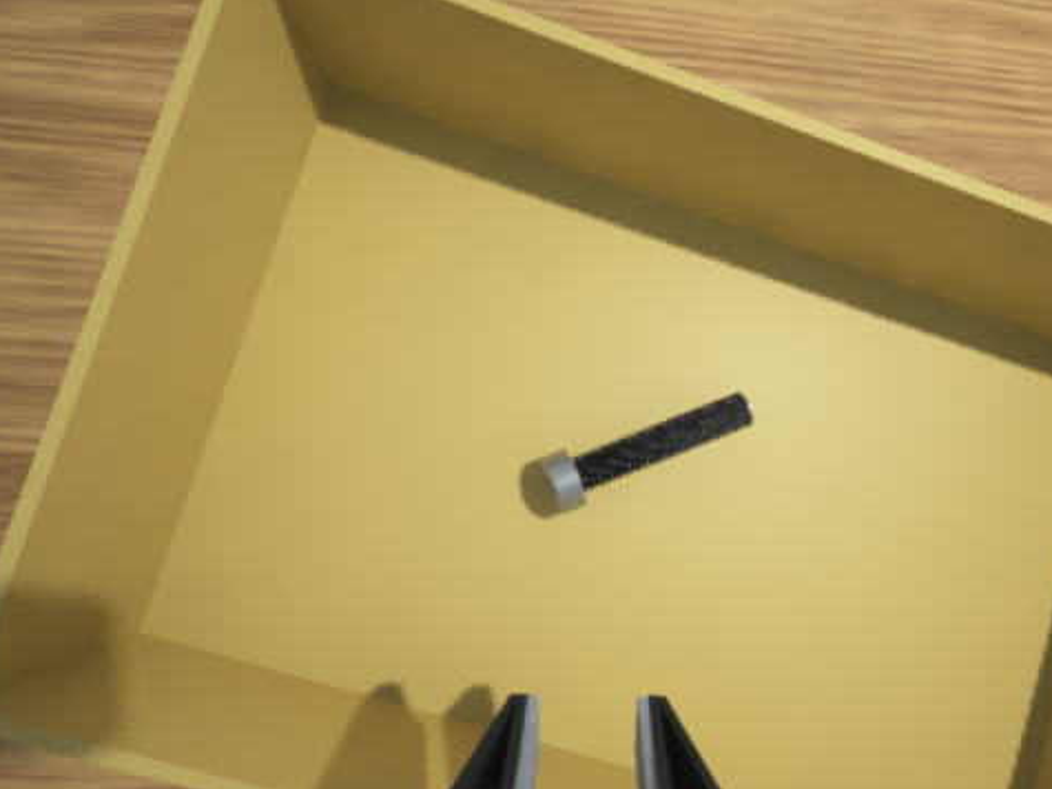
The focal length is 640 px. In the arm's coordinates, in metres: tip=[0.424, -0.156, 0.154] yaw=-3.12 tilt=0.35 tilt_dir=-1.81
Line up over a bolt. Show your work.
Bolt: pixel (643, 448)
Where the gripper would land: (567, 627)
Gap right in the picture ≈ 0.021 m
Gap up in the picture ≈ 0.057 m
Picture right, in the arm's axes = (cos(yaw), sin(yaw)) = (cos(-3.12), sin(-3.12)) = (-1.000, -0.022)
Picture up, in the arm's axes = (-sin(yaw), cos(yaw)) = (0.022, -1.000)
Move = gap right × picture right + gap up × picture up = 0.021 × (-1.000, -0.022) + 0.057 × (0.022, -1.000) = (-0.020, -0.057) m
New position = tip + move = (0.424, -0.156) + (-0.020, -0.057) = (0.404, -0.213) m
Length of the move = √((-0.020)² + (-0.057)²) = 0.060 m
Lined up to begin with (within 0.02 m)? 0.060 ≥ 0.02, so no
